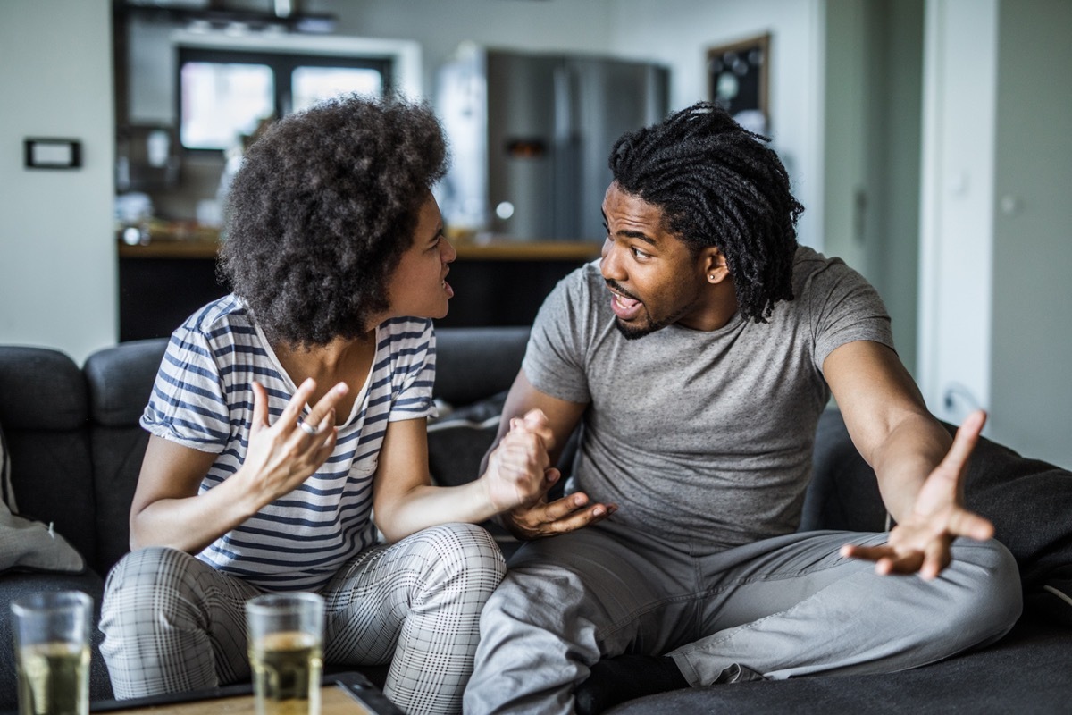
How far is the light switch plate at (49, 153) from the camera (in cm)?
349.6
